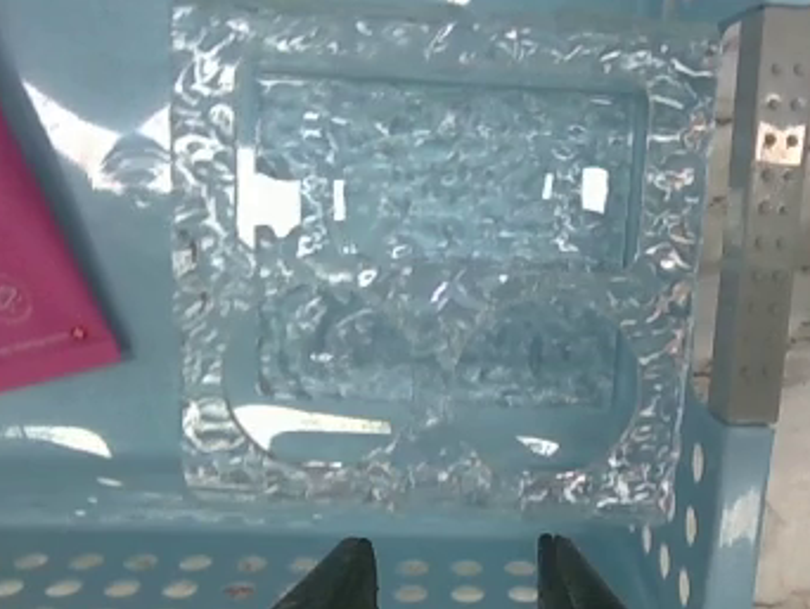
Pulling the light-blue basket at (29, 577) toward the side edge of the photo it's farthest from: right or left?
right
In the picture, is moving to the pink tube from the centre a move towards or away from the right edge?
away from
Cropping away the half of the image with the pink tube, which half would be kept, right or left?
right
When the light-blue basket at (29, 577) is dragged toward the photo's centre, which side of it leads, right or left?
right
